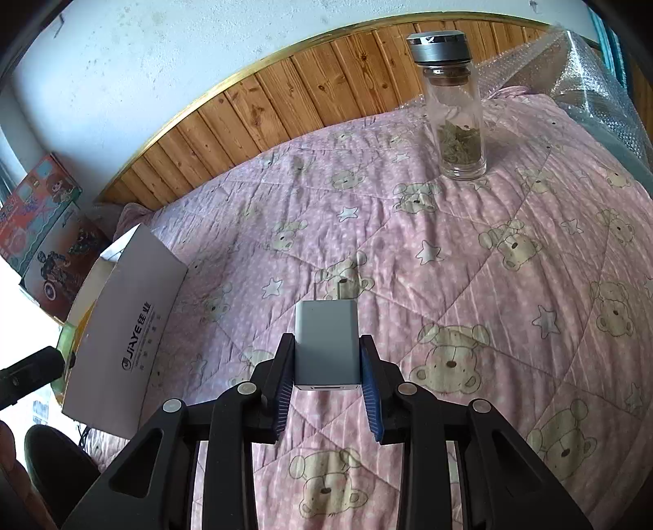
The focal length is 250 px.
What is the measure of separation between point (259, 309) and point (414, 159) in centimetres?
28.9

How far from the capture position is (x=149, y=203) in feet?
2.413

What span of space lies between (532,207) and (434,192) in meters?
0.123

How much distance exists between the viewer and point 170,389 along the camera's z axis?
24.9 centimetres

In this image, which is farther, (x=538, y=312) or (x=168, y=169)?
(x=168, y=169)

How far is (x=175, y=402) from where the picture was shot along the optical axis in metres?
0.067

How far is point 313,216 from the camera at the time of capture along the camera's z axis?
330 mm

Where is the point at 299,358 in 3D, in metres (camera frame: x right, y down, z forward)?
(-0.012, 0.037, 0.110)

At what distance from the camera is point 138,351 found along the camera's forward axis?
10.56 inches

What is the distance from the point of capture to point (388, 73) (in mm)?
396

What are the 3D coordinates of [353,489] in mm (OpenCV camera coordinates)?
(19, 151, 129)

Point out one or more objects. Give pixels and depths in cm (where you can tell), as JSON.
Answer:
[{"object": "white charger", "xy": [326, 347], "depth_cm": 11.1}, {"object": "glass bottle", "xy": [457, 121]}]

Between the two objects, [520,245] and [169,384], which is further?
[169,384]

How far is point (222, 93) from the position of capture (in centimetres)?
44.8

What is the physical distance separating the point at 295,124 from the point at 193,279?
426mm

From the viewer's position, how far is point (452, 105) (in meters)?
0.207

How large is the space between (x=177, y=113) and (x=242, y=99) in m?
0.202

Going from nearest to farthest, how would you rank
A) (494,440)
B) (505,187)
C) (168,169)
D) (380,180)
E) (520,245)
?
1. (494,440)
2. (520,245)
3. (505,187)
4. (380,180)
5. (168,169)
